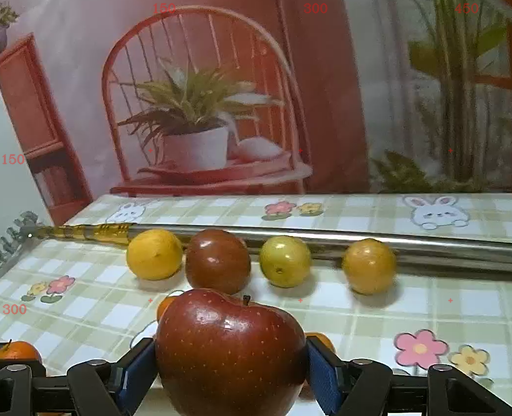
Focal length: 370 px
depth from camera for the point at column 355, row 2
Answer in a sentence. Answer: The z-distance from the camera to the point at column 355, row 2 is 20.8 inches.
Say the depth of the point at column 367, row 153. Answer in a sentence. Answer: The camera is separated from the point at column 367, row 153 by 25.7 inches.
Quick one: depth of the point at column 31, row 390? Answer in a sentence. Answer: Along the camera's viewing axis, the point at column 31, row 390 is 2.6 inches out.
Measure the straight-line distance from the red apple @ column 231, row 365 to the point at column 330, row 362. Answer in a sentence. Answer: Between the red apple @ column 231, row 365 and the point at column 330, row 362, the distance is 1.2 inches.
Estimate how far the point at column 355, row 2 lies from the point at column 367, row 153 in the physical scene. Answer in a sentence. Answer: A straight line from the point at column 367, row 153 to the point at column 355, row 2 would be 10.8 inches long.
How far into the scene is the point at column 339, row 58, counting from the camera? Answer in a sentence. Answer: The point at column 339, row 58 lies at roughly 23.0 inches from the camera.
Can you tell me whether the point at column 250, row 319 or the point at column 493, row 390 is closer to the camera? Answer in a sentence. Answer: From the camera's viewpoint, the closer of the point at column 250, row 319 and the point at column 493, row 390 is the point at column 250, row 319.
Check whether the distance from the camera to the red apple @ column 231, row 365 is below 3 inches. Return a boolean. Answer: false
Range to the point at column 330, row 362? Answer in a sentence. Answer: From where the picture was taken, the point at column 330, row 362 is about 4.1 inches away.
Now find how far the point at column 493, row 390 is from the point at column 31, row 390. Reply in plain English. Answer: Straight-line distance, the point at column 31, row 390 to the point at column 493, row 390: 10.1 inches.
